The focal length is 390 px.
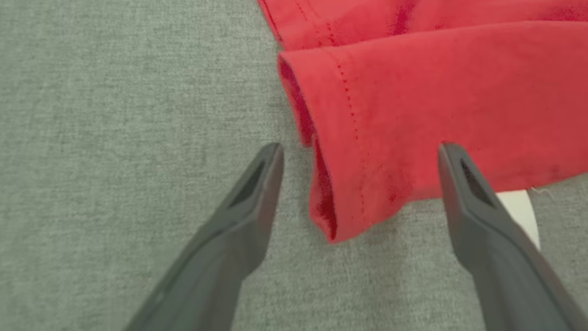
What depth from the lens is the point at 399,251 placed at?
0.125m

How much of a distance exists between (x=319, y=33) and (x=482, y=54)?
59 millimetres

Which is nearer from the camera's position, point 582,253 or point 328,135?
point 328,135

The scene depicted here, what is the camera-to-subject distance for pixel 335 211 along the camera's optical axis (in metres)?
0.112

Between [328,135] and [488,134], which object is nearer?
[328,135]

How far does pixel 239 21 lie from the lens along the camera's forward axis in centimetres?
15.1

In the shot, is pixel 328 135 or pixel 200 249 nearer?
pixel 200 249

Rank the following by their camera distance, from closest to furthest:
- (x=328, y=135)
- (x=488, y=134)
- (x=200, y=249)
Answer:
(x=200, y=249)
(x=328, y=135)
(x=488, y=134)

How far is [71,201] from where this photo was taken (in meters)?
0.128

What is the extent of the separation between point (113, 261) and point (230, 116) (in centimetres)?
5.4

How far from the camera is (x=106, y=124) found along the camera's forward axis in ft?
0.444

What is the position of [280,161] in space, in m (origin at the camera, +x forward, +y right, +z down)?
(0.101, -0.003, -0.001)

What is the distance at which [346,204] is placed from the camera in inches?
4.43

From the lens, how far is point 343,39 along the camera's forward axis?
13.9cm

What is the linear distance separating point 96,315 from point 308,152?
0.074m

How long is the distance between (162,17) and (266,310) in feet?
0.363

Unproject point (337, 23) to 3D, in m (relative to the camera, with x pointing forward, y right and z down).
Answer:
(0.141, 0.016, -0.053)

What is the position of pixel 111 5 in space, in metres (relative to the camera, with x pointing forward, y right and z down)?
(0.153, -0.069, -0.061)

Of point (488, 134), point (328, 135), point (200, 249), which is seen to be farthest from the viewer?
point (488, 134)

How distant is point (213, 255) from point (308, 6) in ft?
0.357

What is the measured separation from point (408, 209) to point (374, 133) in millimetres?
32

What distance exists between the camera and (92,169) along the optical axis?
0.429 feet

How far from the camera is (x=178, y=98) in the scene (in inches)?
5.46
